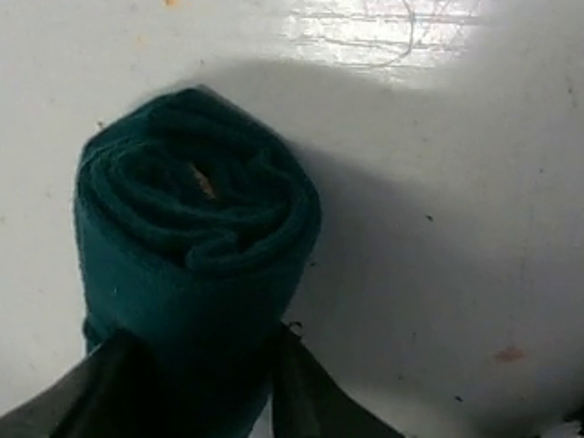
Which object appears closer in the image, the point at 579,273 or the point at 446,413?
the point at 579,273

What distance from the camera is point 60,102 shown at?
0.173m

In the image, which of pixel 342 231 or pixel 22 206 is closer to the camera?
pixel 342 231

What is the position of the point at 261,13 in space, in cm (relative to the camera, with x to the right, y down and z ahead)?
(-0.6, -3.6, 12.7)

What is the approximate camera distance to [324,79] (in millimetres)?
127

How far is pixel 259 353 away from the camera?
5.56 inches

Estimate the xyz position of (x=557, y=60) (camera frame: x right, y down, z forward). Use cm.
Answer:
(3.7, -2.2, 10.3)

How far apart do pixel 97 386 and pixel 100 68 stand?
79 millimetres

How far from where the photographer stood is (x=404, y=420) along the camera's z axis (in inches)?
6.32

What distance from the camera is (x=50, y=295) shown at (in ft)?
0.756

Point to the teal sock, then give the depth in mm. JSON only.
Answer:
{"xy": [199, 220], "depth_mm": 129}

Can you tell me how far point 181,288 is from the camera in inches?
4.84

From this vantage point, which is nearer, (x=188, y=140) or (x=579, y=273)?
(x=579, y=273)

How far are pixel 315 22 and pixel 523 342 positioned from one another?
0.221 feet

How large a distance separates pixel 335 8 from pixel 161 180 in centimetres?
4.6

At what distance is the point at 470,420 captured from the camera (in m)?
0.149

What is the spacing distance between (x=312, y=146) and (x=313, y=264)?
0.028m

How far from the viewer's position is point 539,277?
12.3cm
